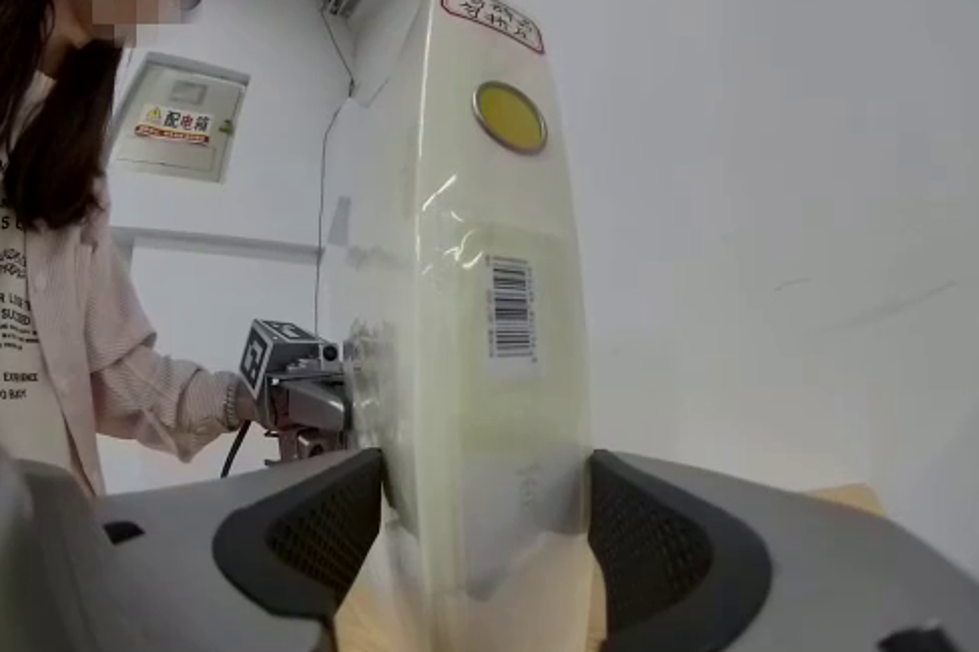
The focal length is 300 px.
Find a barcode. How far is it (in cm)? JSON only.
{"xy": [512, 307], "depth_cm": 9.7}
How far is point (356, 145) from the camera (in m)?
1.00
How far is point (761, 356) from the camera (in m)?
0.33
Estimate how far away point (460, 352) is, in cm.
9.1
